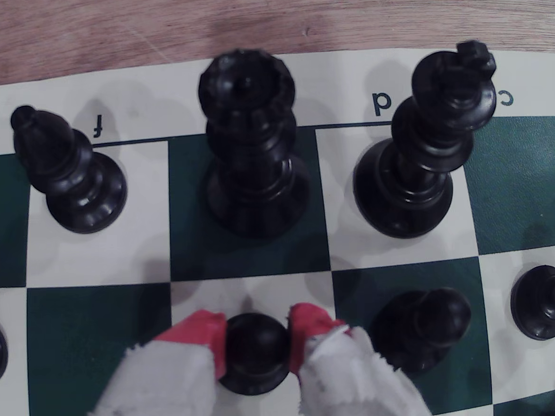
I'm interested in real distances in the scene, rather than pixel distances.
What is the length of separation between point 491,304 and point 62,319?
0.103 meters

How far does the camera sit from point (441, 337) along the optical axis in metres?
0.102

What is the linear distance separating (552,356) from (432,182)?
0.183 ft

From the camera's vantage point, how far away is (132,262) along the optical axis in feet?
0.440

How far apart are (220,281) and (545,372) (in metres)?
0.084

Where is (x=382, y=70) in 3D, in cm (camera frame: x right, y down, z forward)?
(2.8, -3.7, 15.0)

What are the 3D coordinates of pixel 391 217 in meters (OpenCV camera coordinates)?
(0.026, 0.002, 0.131)

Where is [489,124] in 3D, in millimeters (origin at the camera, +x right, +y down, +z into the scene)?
(57, -22, 145)

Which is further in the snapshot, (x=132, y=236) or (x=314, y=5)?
(x=314, y=5)

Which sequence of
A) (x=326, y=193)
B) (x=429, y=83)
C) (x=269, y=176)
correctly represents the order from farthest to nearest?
(x=326, y=193), (x=269, y=176), (x=429, y=83)

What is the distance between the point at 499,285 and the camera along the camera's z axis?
131mm

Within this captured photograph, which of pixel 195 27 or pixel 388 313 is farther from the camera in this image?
pixel 195 27

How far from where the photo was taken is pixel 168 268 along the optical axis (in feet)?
0.439

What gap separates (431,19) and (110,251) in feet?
0.360

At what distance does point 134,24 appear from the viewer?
0.157 meters

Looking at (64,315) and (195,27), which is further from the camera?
(195,27)

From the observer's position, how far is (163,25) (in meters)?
0.157

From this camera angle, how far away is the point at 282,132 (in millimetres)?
105

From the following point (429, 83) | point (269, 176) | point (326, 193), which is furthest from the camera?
point (326, 193)

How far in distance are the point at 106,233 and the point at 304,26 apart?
0.254 feet

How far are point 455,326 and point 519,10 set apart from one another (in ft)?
0.368

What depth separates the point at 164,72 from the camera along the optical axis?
0.151m

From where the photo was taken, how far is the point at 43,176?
0.112 metres
